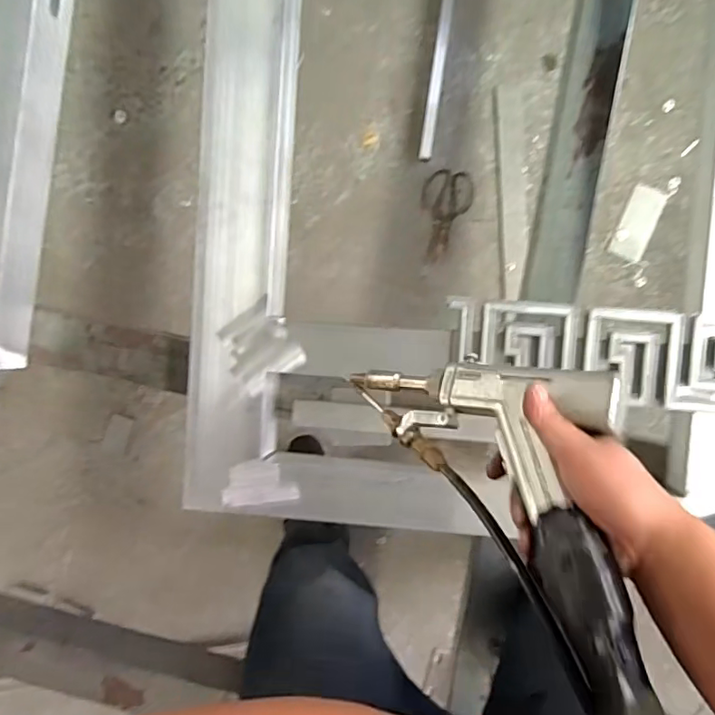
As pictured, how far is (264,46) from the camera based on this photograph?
0.73m

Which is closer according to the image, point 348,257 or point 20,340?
point 20,340

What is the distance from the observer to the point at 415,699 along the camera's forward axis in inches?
25.34

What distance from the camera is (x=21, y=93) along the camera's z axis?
0.78 m

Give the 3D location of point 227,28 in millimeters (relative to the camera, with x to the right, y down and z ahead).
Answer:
(-161, -414, 731)

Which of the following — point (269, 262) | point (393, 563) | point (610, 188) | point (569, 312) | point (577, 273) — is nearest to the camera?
point (569, 312)

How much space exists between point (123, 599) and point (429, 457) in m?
1.16

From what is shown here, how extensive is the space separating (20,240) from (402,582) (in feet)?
3.24

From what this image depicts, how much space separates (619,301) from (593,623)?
99.0 centimetres

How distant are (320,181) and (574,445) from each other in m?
1.00

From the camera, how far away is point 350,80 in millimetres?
1187

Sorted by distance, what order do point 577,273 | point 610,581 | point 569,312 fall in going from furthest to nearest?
point 577,273, point 569,312, point 610,581

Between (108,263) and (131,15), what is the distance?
0.55 m

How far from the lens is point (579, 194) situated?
2.659 feet

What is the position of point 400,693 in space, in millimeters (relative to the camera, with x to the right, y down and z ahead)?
(51, 390, 641)

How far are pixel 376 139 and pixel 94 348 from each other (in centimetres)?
70.2

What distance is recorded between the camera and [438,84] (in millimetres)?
1167

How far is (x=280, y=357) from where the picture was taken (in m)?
0.74

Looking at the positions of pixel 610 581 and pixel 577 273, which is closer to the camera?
pixel 610 581

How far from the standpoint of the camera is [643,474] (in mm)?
336

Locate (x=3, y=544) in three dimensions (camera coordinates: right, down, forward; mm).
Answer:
(-792, 422, 1335)

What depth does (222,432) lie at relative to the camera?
0.76 metres

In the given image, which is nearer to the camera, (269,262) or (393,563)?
(269,262)
